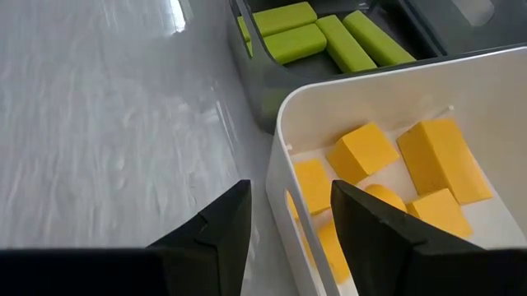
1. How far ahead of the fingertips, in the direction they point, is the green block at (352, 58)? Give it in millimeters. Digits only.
150
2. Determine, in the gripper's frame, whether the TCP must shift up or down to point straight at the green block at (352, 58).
up
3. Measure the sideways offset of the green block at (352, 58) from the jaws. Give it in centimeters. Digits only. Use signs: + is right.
6.6
